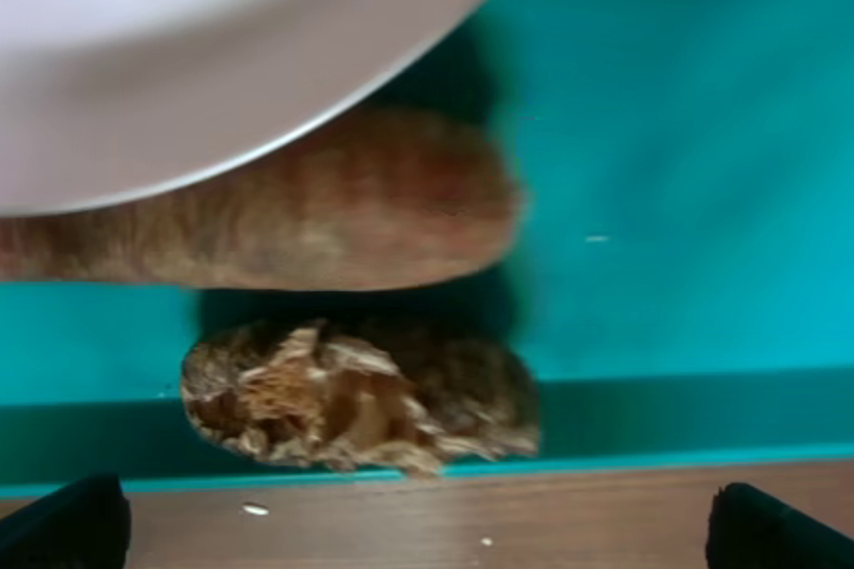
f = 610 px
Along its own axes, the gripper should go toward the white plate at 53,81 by 1.9 inches left and 2.4 inches up.
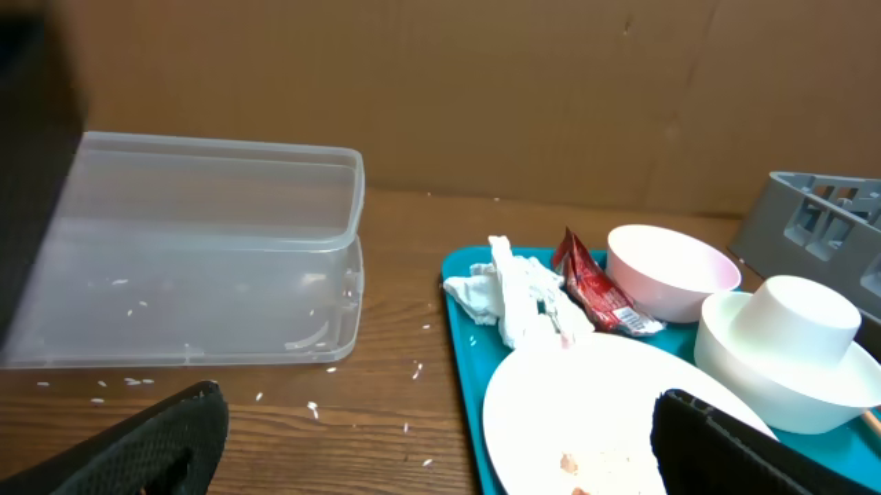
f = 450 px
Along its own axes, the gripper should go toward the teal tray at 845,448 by 11.1 inches right and 7.4 inches down.
